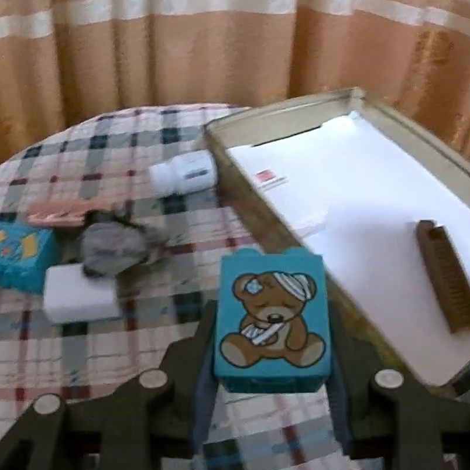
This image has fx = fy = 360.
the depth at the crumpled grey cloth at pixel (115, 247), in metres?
0.21 metres

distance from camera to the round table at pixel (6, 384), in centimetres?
17 centimetres

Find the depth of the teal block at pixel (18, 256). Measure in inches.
8 inches

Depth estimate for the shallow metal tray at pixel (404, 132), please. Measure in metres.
0.36 metres

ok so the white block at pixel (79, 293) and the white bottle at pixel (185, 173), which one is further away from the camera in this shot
the white bottle

